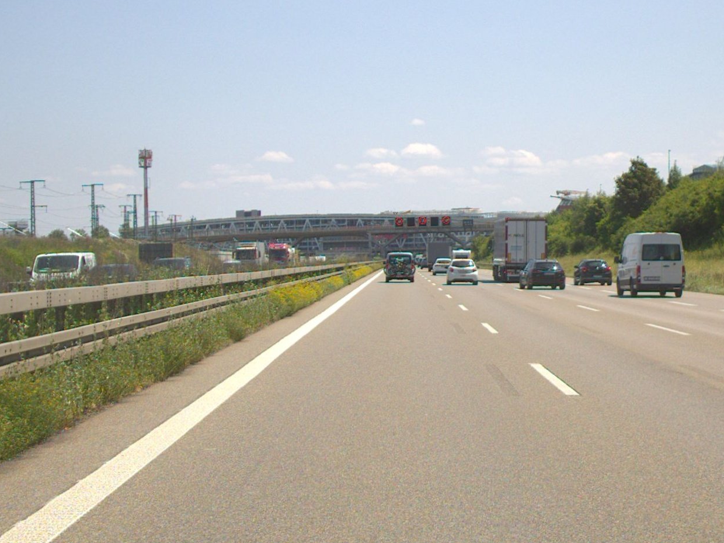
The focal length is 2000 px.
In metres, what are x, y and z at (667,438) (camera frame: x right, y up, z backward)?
(2.56, -1.39, -16.73)

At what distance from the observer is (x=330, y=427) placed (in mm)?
17666

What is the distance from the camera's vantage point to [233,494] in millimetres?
12791

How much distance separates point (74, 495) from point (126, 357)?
9345 mm

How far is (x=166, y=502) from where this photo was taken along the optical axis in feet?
40.5

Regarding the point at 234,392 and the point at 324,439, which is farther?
the point at 234,392

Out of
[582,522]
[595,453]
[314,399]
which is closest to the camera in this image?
[582,522]

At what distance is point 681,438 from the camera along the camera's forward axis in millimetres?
16699

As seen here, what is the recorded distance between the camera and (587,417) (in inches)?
739

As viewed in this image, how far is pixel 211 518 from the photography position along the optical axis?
38.3ft

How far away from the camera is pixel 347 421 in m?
18.5

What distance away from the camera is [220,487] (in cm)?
1317

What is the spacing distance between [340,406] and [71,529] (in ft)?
30.1

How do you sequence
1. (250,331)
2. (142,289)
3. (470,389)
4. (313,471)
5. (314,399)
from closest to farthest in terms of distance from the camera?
(313,471) < (314,399) < (470,389) < (142,289) < (250,331)

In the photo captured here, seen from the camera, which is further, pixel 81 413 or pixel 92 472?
pixel 81 413

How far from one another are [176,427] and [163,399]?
3.56 metres

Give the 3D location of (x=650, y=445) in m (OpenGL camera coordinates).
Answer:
(2.31, -1.39, -15.97)

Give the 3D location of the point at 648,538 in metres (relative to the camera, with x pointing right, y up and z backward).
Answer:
(1.54, -1.43, -10.75)

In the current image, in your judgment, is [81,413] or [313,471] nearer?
[313,471]

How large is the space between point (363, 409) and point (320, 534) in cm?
859

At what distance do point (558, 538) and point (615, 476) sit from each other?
315 cm

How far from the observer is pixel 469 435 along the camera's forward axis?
16.9 m

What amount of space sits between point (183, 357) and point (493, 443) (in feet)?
30.1
